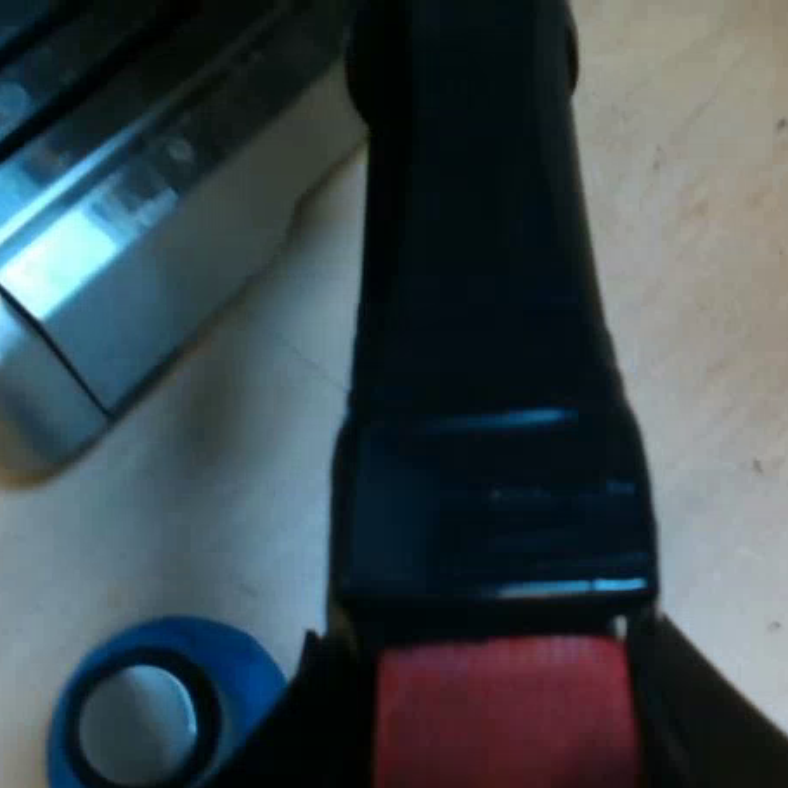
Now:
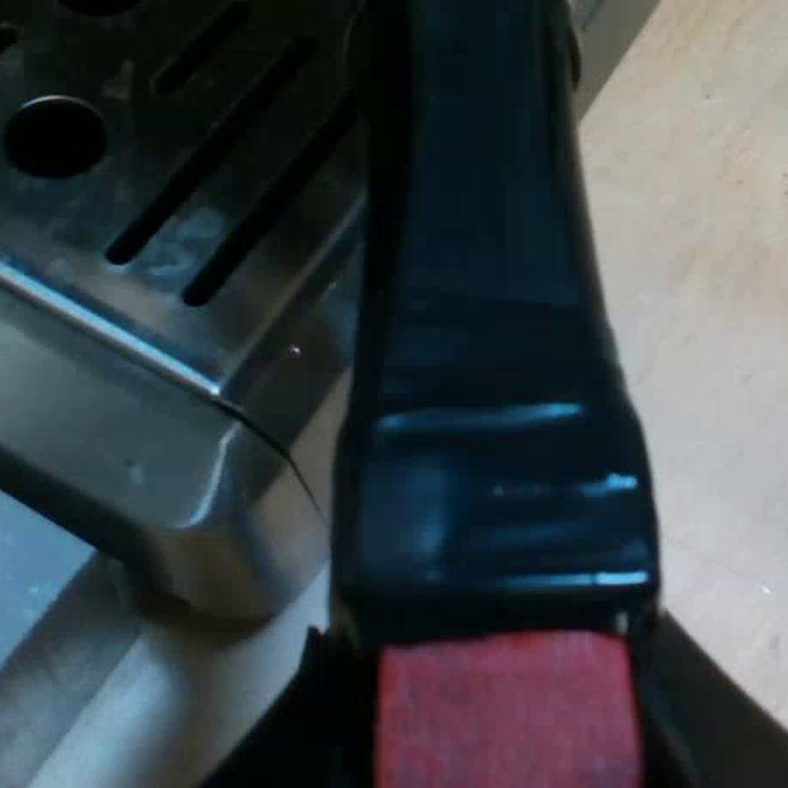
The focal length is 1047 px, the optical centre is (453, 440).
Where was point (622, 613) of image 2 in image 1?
on the gripper
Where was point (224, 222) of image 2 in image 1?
[25, 103]
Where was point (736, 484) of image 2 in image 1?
hidden
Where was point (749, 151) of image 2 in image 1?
[629, 119]
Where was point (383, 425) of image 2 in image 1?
moved
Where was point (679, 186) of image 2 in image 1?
hidden
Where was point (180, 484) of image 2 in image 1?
out of view
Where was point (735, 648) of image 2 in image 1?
hidden
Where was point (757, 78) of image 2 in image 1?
[659, 48]
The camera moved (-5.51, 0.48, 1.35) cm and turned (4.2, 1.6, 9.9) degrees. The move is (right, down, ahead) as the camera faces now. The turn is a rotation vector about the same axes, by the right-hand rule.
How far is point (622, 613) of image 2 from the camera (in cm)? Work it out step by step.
In image 1: it moves with the camera, so can't triangulate
Depth ≈ 8.3 cm
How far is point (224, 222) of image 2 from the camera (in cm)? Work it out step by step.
In image 1: (25, 103)
Lens distortion: small
With the camera's turn undone = (25, 103) rotated by (-4.2, -1.6, -9.9) degrees = (-46, 262)
Shift in x = -46 - 224 = -270 px
Pixels from centre = -46 - 453 = -499 px
Depth = (focal length · move right - pixels from centre · move ahead) / shift = (1047 · (-5.51) - (-499) · 1.35) / (-270) = (-5768.97 - (-673.65)) / (-270) = -5095.32 / (-270) = 18.9 cm
